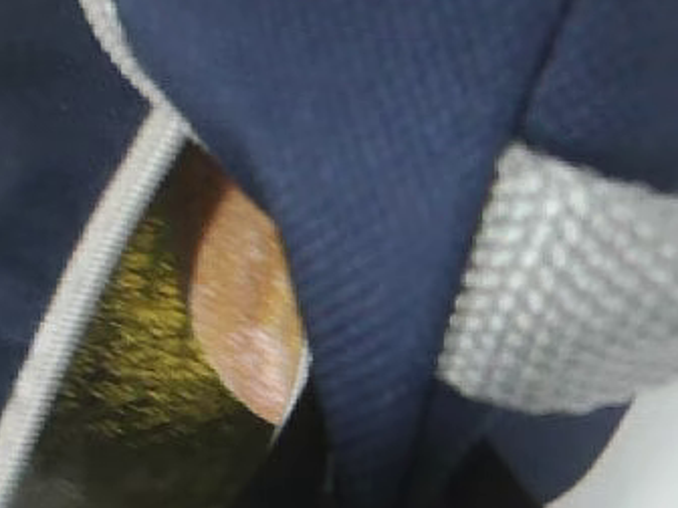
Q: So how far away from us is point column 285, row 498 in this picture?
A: 8.6 cm
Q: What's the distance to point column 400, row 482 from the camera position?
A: 8.7 cm
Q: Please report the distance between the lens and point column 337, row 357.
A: 8.8 cm
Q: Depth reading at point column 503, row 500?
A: 8.5 cm
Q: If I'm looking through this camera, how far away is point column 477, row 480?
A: 8.8 cm
